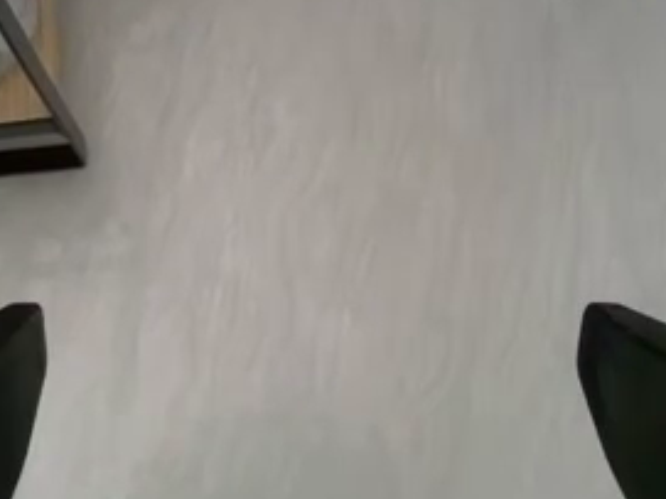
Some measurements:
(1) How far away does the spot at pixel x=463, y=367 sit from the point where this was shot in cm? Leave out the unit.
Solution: 30.7
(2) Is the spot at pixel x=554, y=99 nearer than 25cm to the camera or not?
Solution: No
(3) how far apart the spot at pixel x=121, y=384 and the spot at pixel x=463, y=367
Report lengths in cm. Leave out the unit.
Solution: 12.7
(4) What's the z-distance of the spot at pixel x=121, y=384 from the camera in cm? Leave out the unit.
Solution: 29.1
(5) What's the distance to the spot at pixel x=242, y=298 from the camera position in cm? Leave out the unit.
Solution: 30.4
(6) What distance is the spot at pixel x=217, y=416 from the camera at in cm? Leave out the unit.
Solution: 29.3
